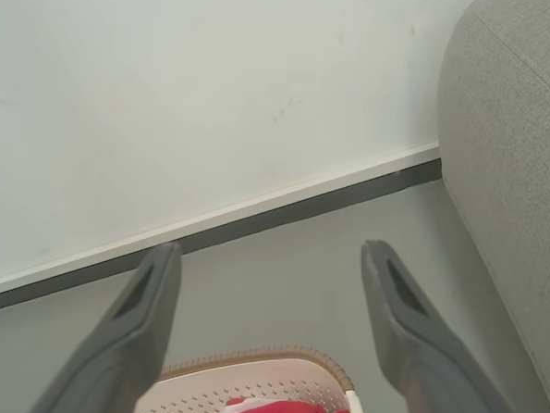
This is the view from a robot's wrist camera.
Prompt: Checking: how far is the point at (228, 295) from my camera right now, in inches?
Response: 28.8in.

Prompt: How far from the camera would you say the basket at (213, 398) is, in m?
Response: 0.499m.

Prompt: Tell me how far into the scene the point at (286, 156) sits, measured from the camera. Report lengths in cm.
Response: 71.5cm.

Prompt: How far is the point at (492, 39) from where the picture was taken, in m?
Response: 0.409m.

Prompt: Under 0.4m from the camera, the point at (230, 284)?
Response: No.

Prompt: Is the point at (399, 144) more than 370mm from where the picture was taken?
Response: Yes.

